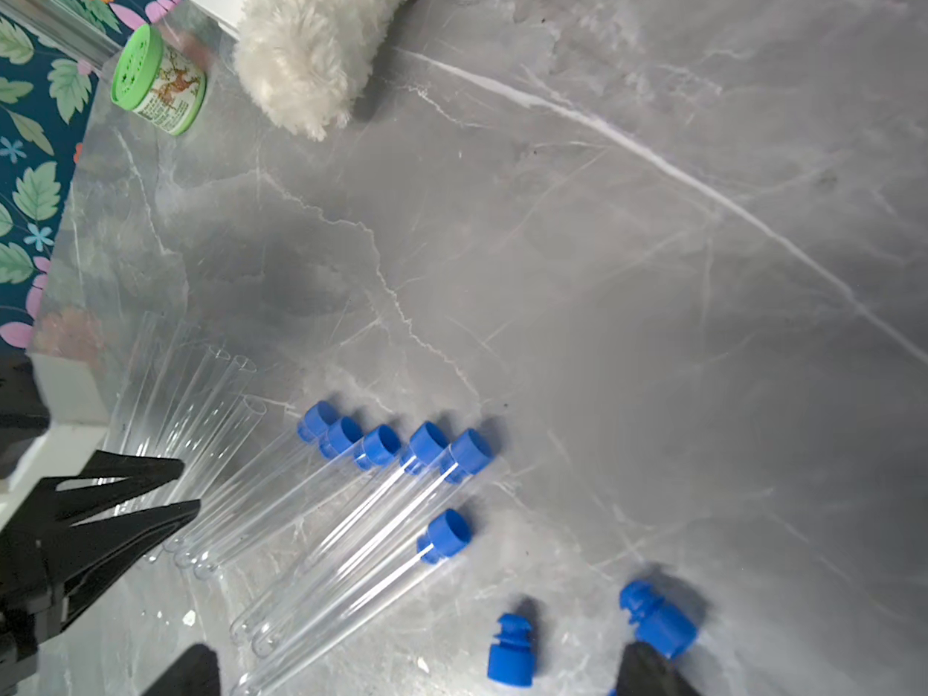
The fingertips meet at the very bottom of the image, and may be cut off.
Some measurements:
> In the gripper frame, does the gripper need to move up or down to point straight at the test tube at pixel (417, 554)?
down
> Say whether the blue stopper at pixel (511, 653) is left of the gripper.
No
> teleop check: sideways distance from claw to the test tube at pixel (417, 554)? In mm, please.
5 to the right
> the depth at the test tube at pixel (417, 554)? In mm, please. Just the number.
215
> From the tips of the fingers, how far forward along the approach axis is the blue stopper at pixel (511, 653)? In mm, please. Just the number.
52
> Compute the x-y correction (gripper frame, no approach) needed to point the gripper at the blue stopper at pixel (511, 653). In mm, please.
36 to the right, 64 down
